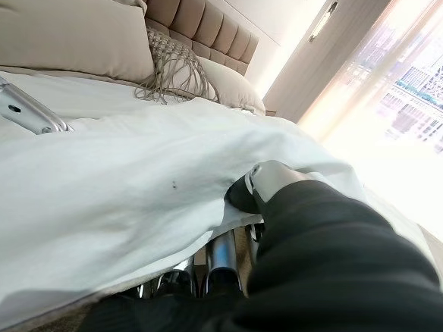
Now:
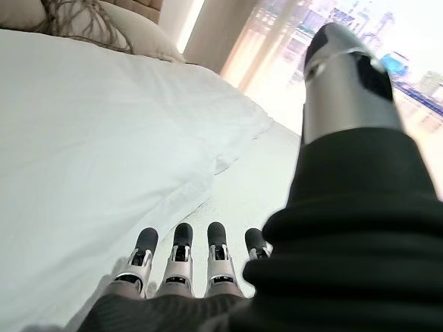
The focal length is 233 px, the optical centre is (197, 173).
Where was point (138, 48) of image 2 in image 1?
[224, 99]
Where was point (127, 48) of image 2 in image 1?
[215, 98]
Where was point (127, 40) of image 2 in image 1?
[216, 92]
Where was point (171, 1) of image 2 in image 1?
[258, 54]
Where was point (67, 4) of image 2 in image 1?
[172, 61]
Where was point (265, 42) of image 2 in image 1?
[354, 95]
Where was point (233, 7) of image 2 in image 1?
[321, 60]
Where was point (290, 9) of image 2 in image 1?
[388, 64]
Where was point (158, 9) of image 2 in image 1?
[247, 62]
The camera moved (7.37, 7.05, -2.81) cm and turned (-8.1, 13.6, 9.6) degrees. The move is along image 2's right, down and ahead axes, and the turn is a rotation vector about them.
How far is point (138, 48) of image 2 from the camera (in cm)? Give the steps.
Match in image 1: (224, 99)
Lens distortion: small
With the camera's turn undone = (224, 99) rotated by (8.1, -13.6, -9.6) degrees = (152, 61)
Shift in x = 152 - 138 = 14 px
Pixels from centre = 152 - 197 = -45 px
Depth = (focal length * move right - pixels from centre * move ahead) / shift = (233 * 7.37 - (-45) * (-2.81)) / 14 = (1717.21 - 126.45) / 14 = 1590.76 / 14 = 113.6 cm
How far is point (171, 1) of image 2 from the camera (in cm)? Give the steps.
Match in image 1: (258, 54)
Lens distortion: small
With the camera's turn undone = (258, 54) rotated by (8.1, -13.6, -9.6) degrees = (180, 8)
Shift in x = 180 - 171 = 9 px, too small to triangulate
Depth ~ 192.6 cm
